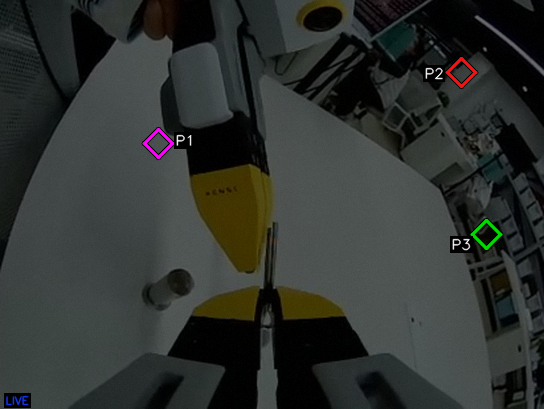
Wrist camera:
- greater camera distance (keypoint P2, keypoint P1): keypoint P2
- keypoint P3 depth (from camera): 11.9 feet
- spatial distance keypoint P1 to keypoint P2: 20.9 feet
